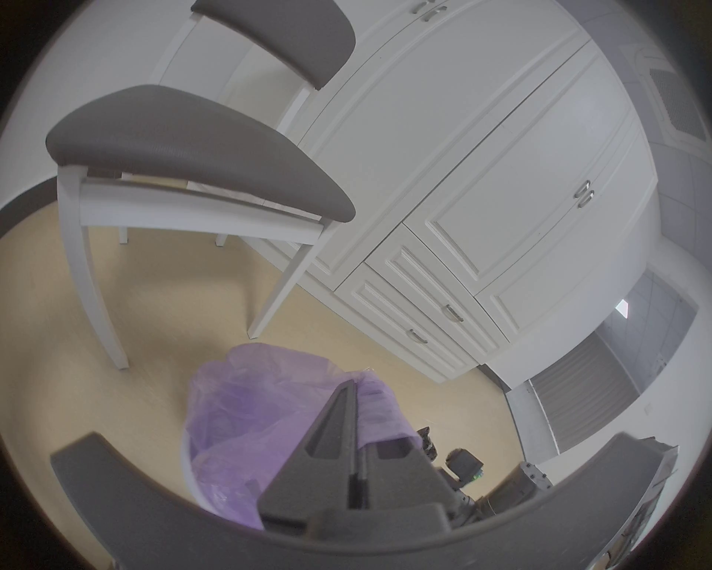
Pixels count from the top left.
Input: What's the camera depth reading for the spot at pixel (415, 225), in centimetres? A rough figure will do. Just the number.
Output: 57
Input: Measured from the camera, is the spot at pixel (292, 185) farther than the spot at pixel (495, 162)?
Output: Nope
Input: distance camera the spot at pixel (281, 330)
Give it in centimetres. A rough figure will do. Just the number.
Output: 57
